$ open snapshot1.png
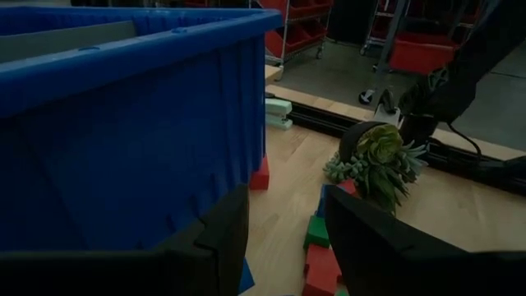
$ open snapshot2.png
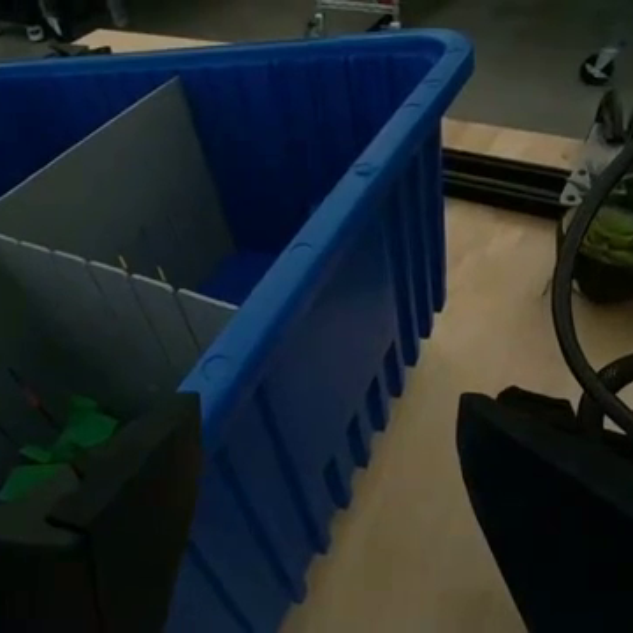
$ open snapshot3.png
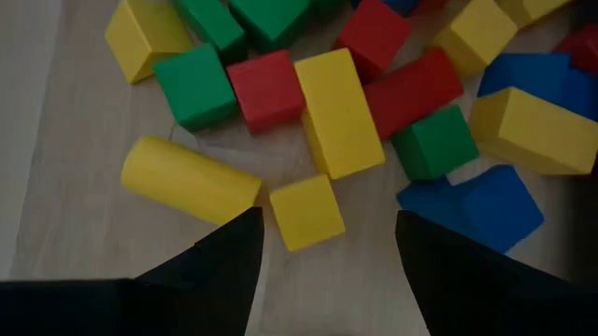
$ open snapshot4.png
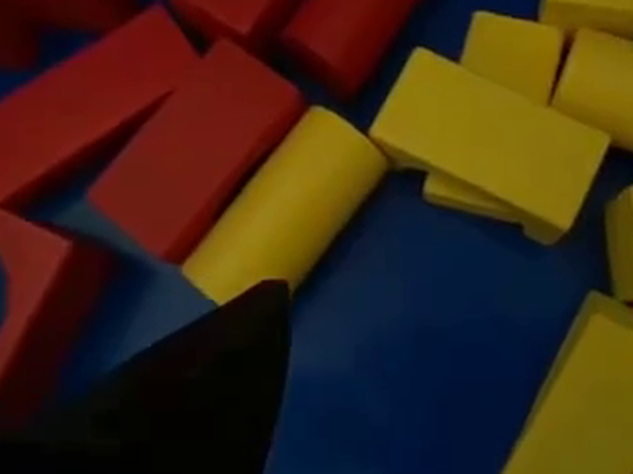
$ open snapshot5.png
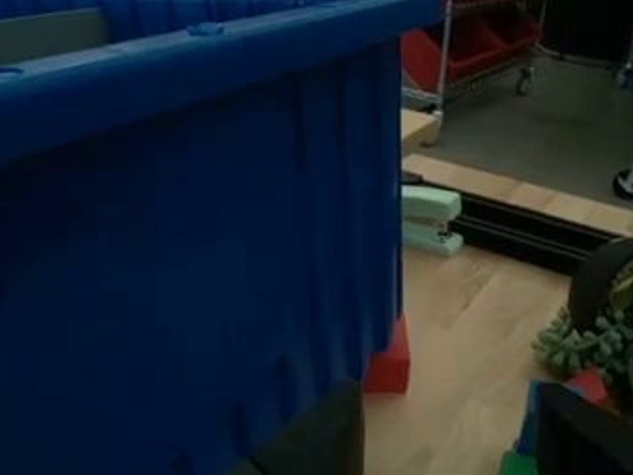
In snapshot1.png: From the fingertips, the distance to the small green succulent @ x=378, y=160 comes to 31.6 centimetres.
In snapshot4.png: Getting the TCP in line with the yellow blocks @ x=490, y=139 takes 1.2 centimetres right and 1.0 centimetres up.
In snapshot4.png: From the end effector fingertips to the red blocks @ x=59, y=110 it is 14.8 centimetres.
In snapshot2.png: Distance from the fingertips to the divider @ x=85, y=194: 36.6 centimetres.
